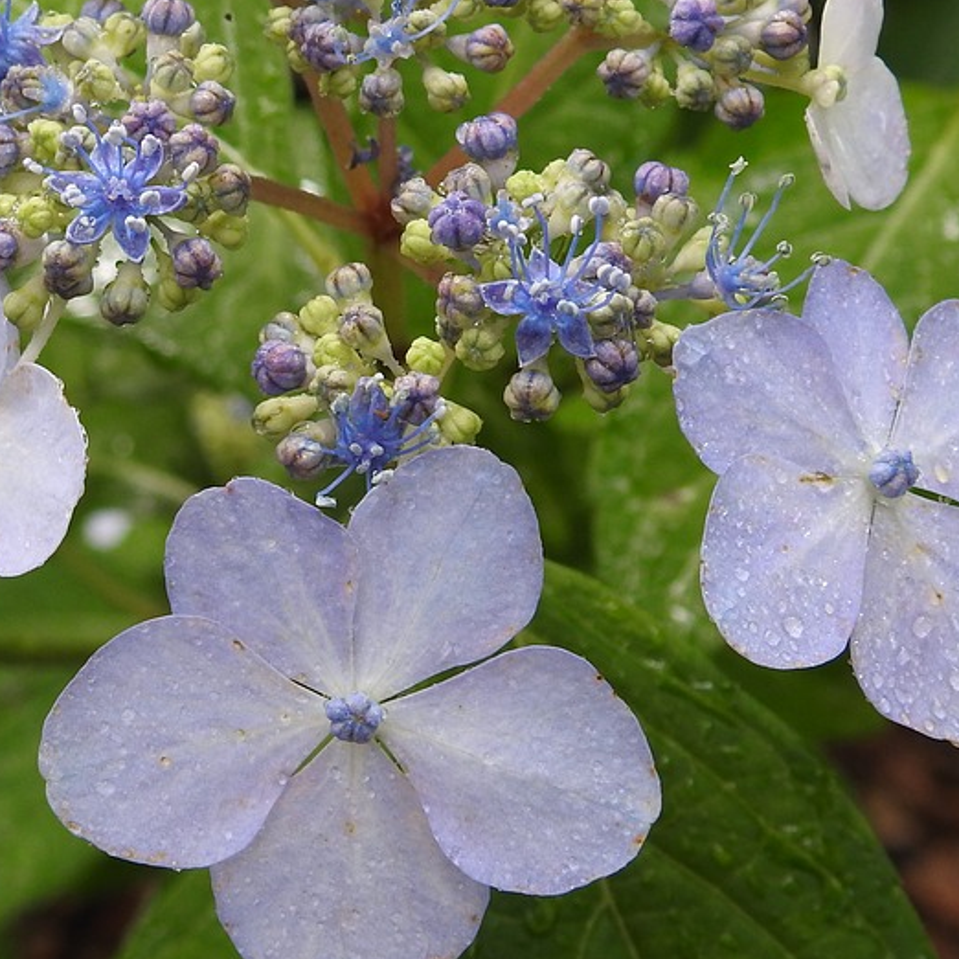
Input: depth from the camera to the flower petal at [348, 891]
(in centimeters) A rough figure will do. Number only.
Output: 16
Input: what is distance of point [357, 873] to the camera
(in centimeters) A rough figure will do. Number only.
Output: 16
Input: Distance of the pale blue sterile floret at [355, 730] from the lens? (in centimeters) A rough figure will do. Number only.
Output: 16
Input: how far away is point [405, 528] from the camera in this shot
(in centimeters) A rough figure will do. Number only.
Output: 16
